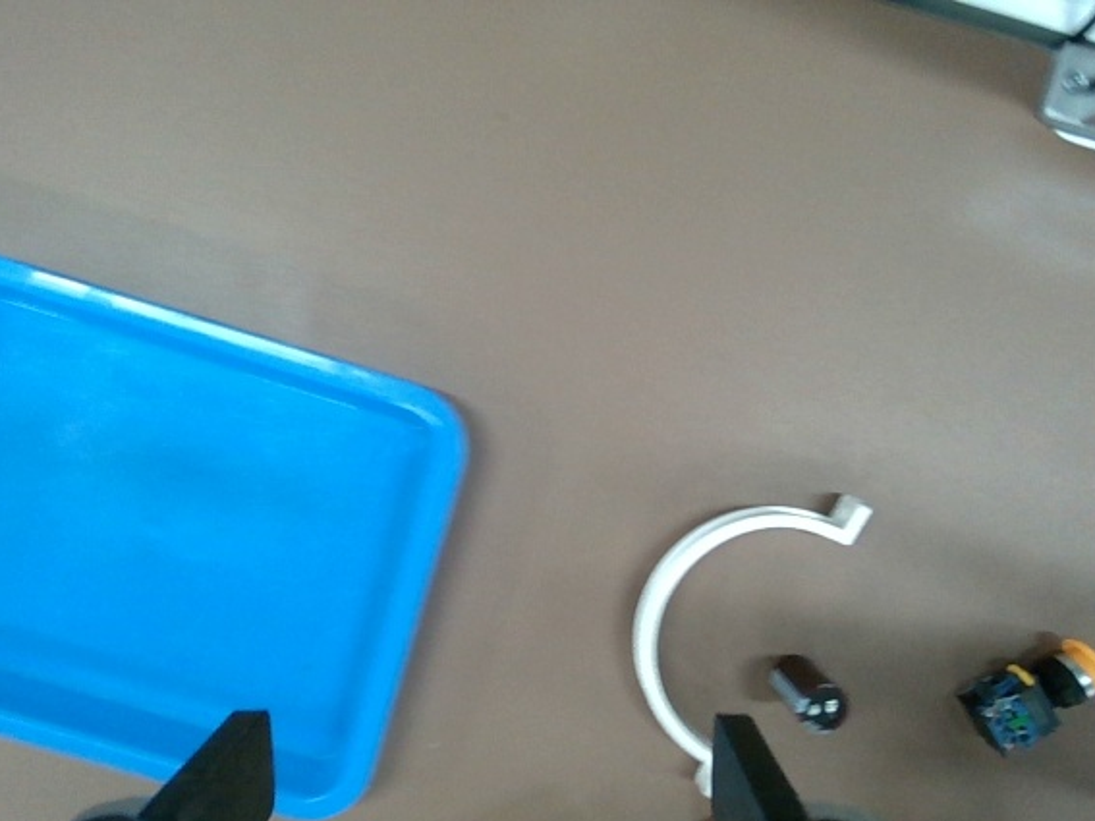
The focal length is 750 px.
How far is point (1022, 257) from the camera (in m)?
0.437
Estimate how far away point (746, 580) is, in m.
0.457
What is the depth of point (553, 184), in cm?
42.7
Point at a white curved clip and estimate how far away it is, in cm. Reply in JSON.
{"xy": [844, 522], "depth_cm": 43.3}
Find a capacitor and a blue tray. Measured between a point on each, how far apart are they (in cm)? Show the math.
Capacitor: pixel (810, 694), depth: about 42.0 cm
Blue tray: pixel (182, 512), depth: about 44.3 cm
Gap across the image: about 37.8 cm
Depth gap = 44.3 - 42.0 = 2.3 cm
Straight-line distance = sqrt(gap across the image^2 + depth gap^2) = sqrt(37.8^2 + 2.3^2) = 37.9 cm
